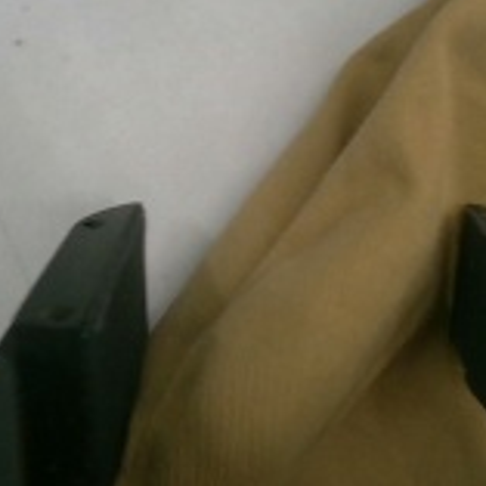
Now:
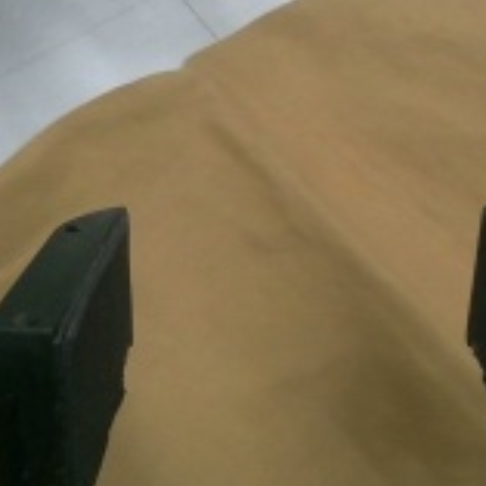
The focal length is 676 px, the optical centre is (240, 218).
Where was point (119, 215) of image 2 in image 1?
on the gripper
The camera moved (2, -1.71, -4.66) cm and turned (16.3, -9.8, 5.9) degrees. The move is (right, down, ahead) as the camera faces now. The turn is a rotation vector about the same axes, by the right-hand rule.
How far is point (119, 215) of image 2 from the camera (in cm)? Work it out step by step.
Match in image 1: it moves with the camera, so can't triangulate
Depth by eye: about 9.7 cm
